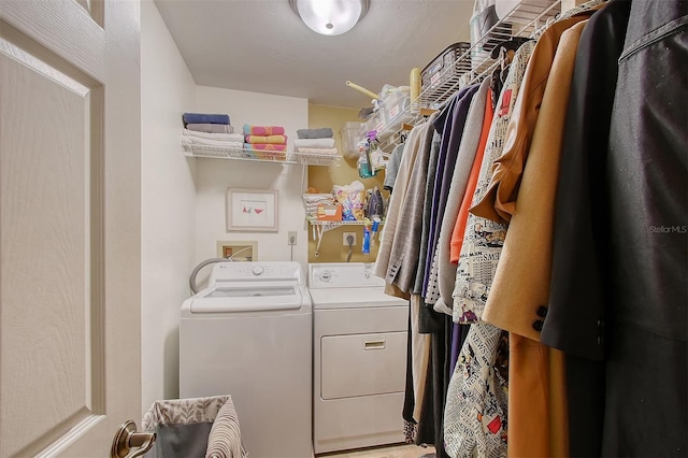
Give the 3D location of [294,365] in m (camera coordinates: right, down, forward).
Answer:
(-0.27, 0.75, 1.45)

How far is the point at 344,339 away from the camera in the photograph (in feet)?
5.13

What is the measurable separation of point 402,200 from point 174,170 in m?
1.41

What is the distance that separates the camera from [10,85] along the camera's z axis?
346mm

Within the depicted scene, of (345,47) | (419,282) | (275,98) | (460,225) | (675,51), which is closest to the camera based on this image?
(675,51)

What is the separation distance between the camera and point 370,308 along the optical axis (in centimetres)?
160

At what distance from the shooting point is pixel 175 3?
1320 mm

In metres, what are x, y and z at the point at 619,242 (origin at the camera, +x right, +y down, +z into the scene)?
(0.42, 0.02, 0.40)

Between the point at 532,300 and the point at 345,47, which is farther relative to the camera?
the point at 345,47

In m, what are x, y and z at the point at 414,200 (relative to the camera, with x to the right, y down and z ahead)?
(0.24, -0.10, 0.91)

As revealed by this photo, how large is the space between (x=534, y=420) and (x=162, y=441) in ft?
5.13

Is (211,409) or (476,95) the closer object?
(476,95)

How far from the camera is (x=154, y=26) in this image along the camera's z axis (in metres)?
1.31

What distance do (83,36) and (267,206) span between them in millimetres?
1716

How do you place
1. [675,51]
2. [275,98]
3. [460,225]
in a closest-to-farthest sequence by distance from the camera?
1. [675,51]
2. [460,225]
3. [275,98]

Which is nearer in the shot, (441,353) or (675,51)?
(675,51)

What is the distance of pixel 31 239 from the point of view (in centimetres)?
37

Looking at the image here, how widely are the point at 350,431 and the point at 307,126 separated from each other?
223 centimetres

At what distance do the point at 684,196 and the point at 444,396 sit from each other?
0.71 m

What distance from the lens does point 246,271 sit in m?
1.91

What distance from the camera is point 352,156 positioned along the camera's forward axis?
2283 millimetres

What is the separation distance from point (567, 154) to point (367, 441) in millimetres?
1856

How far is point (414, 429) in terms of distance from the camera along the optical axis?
1.02 m
